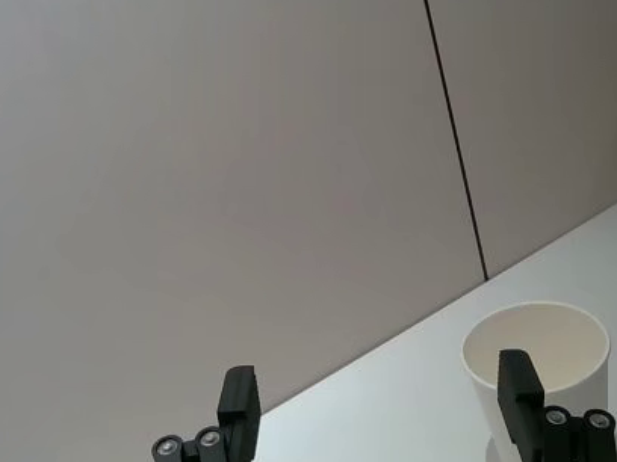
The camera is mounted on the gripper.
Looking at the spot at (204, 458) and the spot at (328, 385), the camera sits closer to the spot at (204, 458).
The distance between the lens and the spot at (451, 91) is 0.558 metres.
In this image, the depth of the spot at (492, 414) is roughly 0.356 metres.
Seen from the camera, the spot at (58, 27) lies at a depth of 0.408 metres.
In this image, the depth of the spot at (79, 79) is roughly 0.423 metres.
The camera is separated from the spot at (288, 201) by 0.519 metres.
